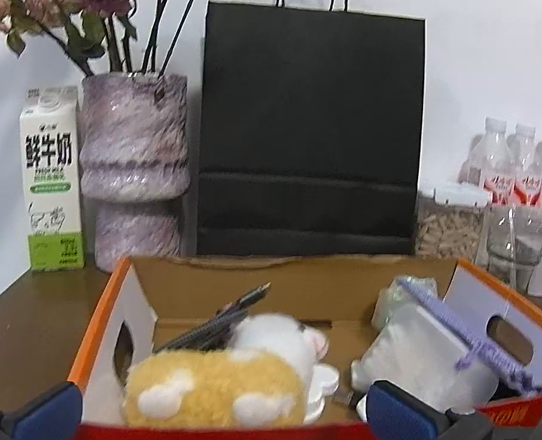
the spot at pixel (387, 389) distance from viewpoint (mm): 128
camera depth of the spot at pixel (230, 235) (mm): 515
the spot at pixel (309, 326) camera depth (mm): 417
